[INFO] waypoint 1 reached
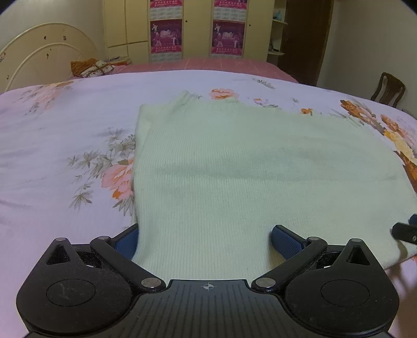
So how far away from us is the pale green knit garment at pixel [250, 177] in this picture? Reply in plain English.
Around 7.2 inches.
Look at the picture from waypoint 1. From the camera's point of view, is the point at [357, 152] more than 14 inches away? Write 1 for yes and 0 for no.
0
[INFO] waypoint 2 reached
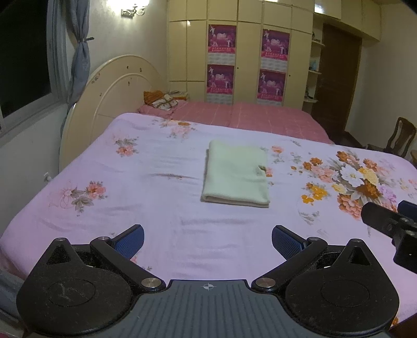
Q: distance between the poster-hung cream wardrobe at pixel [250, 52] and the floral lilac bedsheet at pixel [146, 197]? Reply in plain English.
Close to 102.8 inches.
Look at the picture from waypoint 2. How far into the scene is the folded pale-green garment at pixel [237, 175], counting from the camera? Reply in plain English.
Close to 23.3 inches.
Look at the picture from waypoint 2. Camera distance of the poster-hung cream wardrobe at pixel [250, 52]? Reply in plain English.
87.5 inches, roughly.
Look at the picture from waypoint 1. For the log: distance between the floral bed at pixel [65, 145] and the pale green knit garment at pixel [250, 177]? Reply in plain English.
Roughly 9.4 inches in a straight line.
